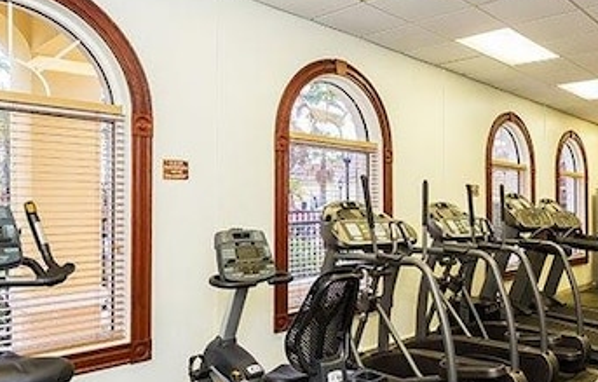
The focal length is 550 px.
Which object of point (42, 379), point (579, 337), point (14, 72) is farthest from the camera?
point (579, 337)

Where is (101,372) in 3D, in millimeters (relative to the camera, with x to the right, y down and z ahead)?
(-1173, 1108, 3494)

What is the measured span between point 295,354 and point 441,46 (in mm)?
3698

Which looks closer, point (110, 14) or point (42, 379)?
point (42, 379)

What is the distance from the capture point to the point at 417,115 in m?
5.75

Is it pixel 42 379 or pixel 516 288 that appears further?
pixel 516 288

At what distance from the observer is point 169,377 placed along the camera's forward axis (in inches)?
149

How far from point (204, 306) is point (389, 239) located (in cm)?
138

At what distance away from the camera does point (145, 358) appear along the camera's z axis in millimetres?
3654

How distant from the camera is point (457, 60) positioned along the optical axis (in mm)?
5743

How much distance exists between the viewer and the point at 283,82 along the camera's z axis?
4521 millimetres

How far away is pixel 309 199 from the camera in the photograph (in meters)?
4.90

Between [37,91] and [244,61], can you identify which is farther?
[244,61]

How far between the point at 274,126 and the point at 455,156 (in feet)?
8.66

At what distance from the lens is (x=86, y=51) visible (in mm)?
3695

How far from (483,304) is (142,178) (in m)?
3.45

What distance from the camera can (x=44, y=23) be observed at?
357cm

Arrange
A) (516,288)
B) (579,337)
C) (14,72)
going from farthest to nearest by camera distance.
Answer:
1. (516,288)
2. (579,337)
3. (14,72)

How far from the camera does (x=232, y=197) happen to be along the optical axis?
415 cm

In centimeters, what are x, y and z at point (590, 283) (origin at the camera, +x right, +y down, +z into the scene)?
(490, 155, 858)

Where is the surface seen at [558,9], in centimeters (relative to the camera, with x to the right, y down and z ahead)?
(209, -146, 424)

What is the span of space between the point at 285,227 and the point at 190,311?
0.99 metres

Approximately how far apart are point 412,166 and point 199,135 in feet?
8.19
